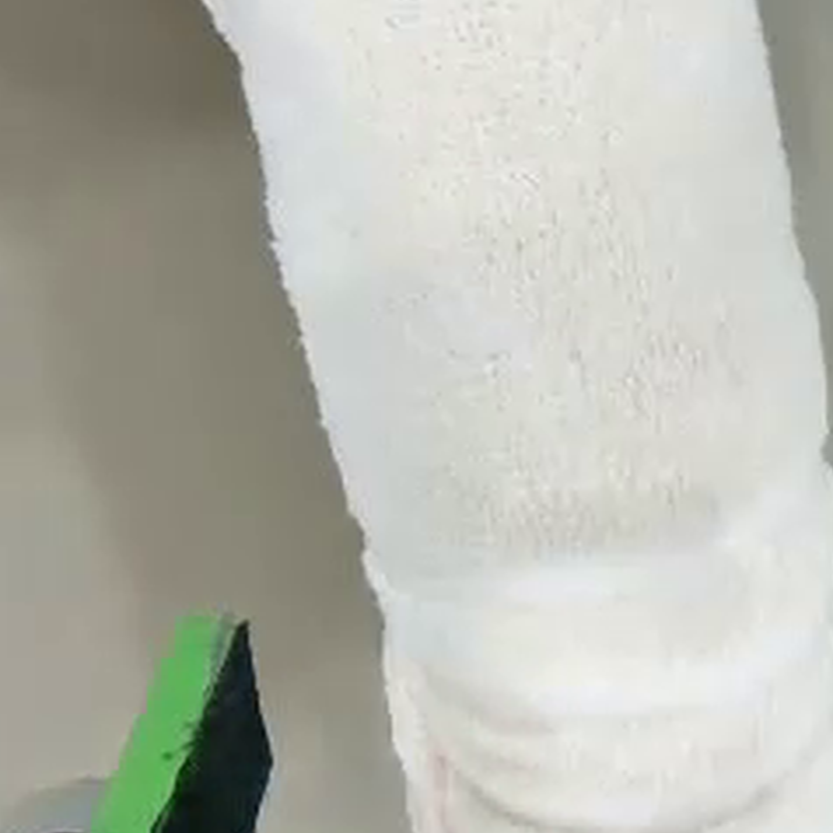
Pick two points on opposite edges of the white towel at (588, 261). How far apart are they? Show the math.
Actual size ≈ 6.5 cm
Edges: (297, 320), (788, 222)
Size in pixels = sqrt((788 - 297)^2 + (320 - 222)^2) = 501 px
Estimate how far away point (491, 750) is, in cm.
16.6
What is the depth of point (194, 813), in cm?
10.8
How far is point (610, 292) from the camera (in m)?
0.147
